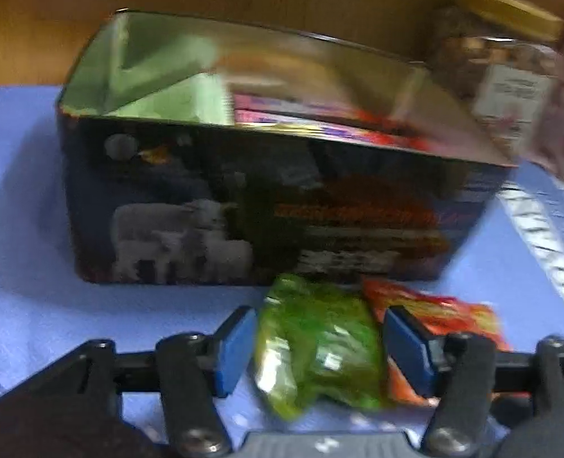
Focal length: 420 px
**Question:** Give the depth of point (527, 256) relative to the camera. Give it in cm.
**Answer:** Roughly 26.6 cm.

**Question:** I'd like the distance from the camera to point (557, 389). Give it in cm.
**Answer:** Roughly 6.6 cm.

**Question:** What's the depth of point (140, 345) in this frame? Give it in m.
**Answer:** Roughly 0.159 m.

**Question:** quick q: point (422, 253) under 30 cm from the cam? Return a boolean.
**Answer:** True

